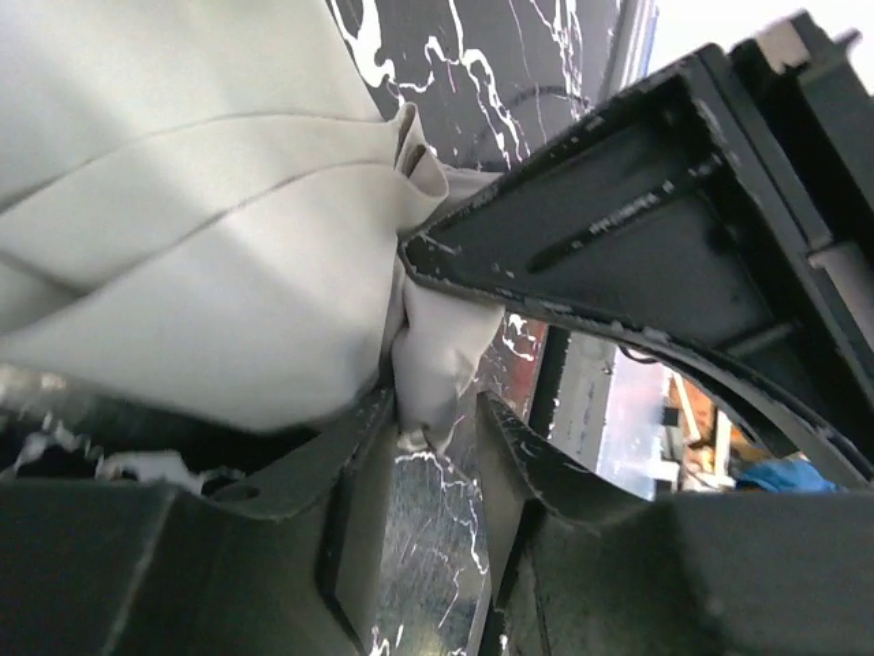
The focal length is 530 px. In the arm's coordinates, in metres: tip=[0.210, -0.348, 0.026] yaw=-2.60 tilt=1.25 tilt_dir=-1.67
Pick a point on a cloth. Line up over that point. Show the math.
Cloth: pixel (210, 192)
Going straight down, the gripper lands at: (432, 402)
Gap right in the image ~ -0.068 m
Gap up in the image ~ 0.044 m
Image right, in the arm's axes = (cos(yaw), sin(yaw)) = (cos(-2.60), sin(-2.60)) = (-0.857, -0.516)
Image up, in the arm's axes = (-sin(yaw), cos(yaw)) = (0.516, -0.857)
Move = gap right * image right + gap up * image up = -0.068 * (-0.857, -0.516) + 0.044 * (0.516, -0.857) = (0.081, -0.003) m
Goal = tip + move = (0.210, -0.348) + (0.081, -0.003) = (0.291, -0.351) m
Distance to move = sqrt(0.081**2 + (-0.003)**2) = 0.081 m
Already lined up (within 0.02 m)? 0.081 >= 0.02, so no
